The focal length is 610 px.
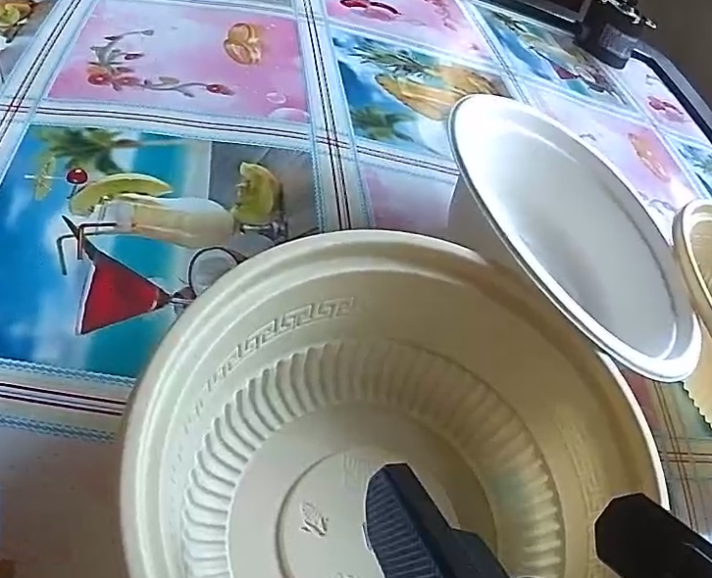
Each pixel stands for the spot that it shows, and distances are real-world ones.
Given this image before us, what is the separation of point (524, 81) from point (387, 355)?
0.310m

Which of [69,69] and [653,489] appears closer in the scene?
[653,489]

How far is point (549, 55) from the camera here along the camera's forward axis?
480 millimetres

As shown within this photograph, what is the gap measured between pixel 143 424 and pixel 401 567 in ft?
0.188

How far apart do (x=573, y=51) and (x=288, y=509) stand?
0.512 metres

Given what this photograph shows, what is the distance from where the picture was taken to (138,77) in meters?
0.274

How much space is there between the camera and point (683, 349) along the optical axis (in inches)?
8.04

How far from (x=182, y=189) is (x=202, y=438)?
0.117 metres

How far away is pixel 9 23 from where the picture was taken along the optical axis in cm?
28.3

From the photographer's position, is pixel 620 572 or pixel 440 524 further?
pixel 620 572

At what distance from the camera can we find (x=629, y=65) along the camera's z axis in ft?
1.830

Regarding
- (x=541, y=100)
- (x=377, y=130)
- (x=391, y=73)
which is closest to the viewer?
(x=377, y=130)

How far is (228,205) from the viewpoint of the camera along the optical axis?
0.758 feet

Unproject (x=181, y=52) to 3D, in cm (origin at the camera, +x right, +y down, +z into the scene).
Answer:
(-8.8, -13.0, 30.1)

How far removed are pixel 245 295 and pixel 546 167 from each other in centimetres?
17.0

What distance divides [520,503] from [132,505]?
0.125 m

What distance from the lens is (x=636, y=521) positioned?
128 millimetres

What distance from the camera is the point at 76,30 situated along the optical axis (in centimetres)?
29.1

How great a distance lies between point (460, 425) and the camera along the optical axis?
189 millimetres

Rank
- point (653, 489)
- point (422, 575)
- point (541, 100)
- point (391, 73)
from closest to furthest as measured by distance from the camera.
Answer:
1. point (422, 575)
2. point (653, 489)
3. point (391, 73)
4. point (541, 100)

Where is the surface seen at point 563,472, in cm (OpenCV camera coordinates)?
(6.7, 5.4, 17.5)

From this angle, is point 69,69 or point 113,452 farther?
point 69,69

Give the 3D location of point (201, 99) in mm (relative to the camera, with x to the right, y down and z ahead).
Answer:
(-71, -92, 274)
